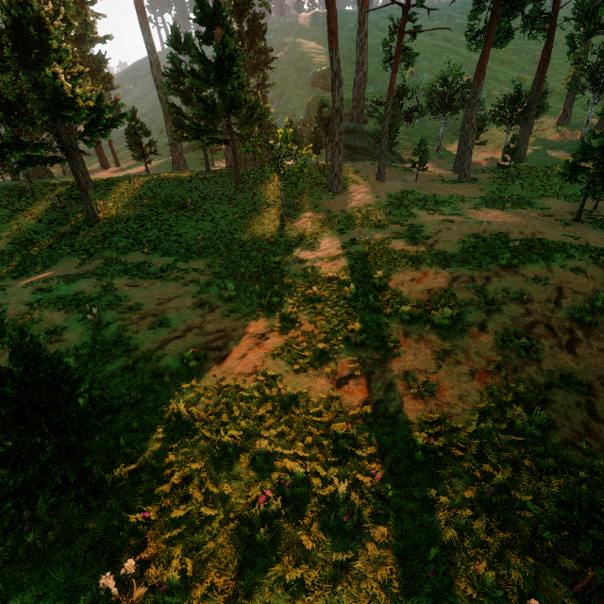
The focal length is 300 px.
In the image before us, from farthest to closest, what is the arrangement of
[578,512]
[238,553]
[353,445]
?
[353,445] > [238,553] > [578,512]

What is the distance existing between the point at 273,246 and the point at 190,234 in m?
5.72

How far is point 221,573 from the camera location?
416 cm

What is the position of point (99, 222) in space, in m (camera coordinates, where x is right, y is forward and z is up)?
(-13.51, 20.16, 5.32)

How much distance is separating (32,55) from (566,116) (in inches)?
2085

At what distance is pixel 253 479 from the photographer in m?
5.27

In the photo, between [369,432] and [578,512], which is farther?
[369,432]

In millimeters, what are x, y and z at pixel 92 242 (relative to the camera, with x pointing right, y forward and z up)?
(-12276, 17734, 3519)

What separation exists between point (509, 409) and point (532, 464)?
1.20m

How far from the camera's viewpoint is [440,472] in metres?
5.30

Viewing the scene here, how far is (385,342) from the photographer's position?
851 cm

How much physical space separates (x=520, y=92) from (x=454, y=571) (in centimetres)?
4252

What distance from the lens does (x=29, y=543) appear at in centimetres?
460

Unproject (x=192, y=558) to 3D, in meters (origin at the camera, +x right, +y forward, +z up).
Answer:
(-1.55, 4.30, -3.65)

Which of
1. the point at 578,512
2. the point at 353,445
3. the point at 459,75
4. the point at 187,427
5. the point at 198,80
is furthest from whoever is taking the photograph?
the point at 459,75

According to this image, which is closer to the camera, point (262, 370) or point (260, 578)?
point (260, 578)

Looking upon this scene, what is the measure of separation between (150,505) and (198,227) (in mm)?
16827

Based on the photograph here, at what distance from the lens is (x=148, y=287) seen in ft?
42.3

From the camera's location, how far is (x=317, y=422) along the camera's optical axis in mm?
6250

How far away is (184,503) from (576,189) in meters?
34.0

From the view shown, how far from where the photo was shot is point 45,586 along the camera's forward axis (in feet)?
13.6

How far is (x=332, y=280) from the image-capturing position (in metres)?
12.0
